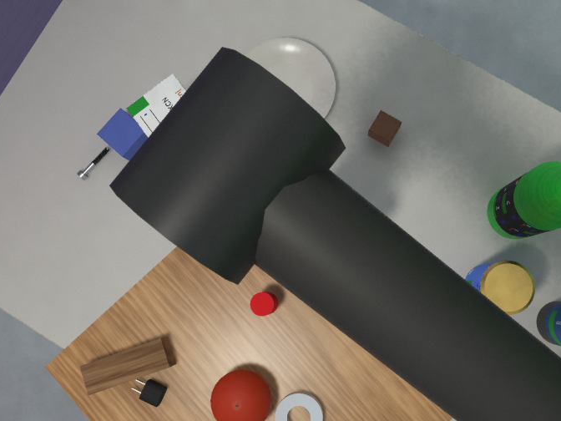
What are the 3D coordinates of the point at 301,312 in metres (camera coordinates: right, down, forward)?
(0.030, 0.144, 0.933)

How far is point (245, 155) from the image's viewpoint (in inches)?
13.65

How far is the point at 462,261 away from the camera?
3.017 ft

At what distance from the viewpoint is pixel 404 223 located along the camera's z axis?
0.93 meters

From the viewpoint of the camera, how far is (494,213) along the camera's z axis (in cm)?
87.9

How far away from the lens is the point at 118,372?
35.89 inches

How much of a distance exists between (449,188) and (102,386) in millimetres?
550

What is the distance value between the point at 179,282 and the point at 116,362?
0.14 m

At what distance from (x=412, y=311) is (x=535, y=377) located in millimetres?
85

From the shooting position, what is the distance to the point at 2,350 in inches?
66.79

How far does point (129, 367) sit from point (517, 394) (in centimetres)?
64.2

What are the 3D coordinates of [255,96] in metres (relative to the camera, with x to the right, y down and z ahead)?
(-0.013, -0.060, 0.348)

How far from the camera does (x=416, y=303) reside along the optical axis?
0.37 metres

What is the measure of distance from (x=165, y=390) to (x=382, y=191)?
0.41 meters

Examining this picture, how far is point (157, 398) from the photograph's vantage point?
91.7 centimetres

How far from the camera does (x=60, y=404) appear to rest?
1667 millimetres

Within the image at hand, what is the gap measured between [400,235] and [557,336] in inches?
21.11

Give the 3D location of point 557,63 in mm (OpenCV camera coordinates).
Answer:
(697, -370, 1642)
